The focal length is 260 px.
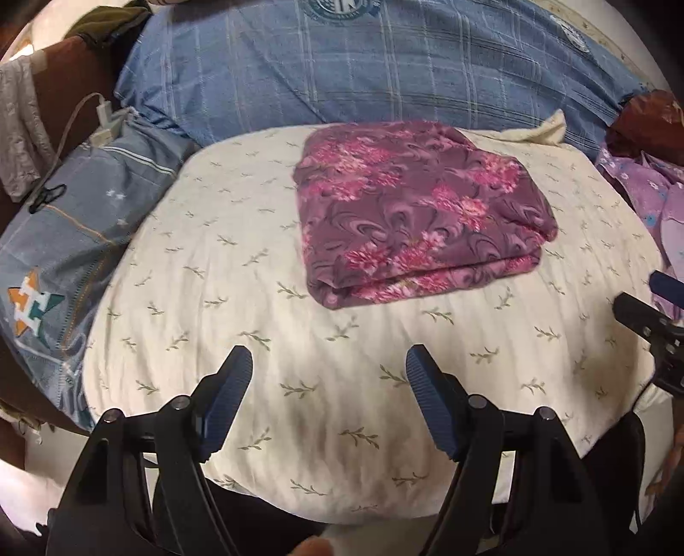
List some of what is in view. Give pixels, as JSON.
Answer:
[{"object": "grey-blue pillow", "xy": [64, 239]}]

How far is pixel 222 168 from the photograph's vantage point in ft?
1.204

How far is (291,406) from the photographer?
0.158m

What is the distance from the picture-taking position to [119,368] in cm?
17.3

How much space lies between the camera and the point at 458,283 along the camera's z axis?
18.6cm

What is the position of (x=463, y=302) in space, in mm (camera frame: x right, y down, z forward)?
(102, 16, 190)

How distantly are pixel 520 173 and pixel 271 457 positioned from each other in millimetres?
299

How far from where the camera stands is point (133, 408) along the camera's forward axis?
0.152 meters

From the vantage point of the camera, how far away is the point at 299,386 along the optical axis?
16.7 centimetres

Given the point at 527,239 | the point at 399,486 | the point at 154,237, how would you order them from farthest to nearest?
the point at 154,237 > the point at 527,239 > the point at 399,486

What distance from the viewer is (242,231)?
0.267 m

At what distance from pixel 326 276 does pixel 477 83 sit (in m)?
0.492

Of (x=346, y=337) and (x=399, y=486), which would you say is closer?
(x=399, y=486)

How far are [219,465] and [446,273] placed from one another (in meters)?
0.212

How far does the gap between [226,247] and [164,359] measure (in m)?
0.130

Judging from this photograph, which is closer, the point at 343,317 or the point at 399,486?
the point at 399,486

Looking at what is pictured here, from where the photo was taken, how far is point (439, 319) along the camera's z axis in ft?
0.609

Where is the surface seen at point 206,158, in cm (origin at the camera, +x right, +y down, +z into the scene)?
(-23.4, -22.6, 40.0)
